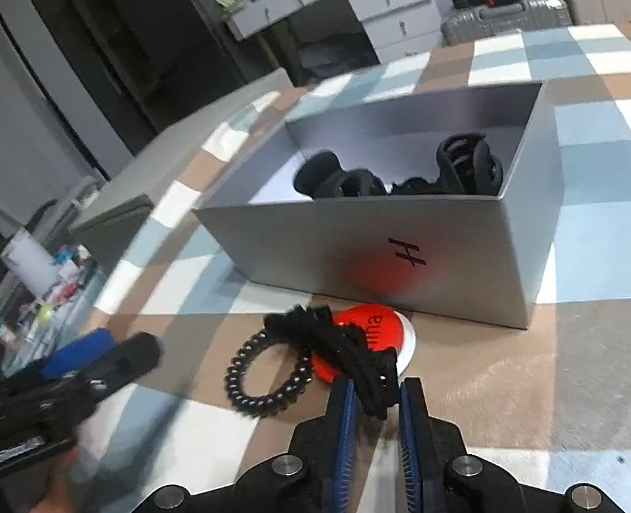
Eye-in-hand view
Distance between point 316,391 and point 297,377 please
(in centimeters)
around 1 cm

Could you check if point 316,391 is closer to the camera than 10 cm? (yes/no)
no

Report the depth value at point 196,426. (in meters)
around 0.19 m

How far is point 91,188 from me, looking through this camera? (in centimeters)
around 159 cm

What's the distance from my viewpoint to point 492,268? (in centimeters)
around 12 cm

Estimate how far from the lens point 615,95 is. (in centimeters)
around 22 cm

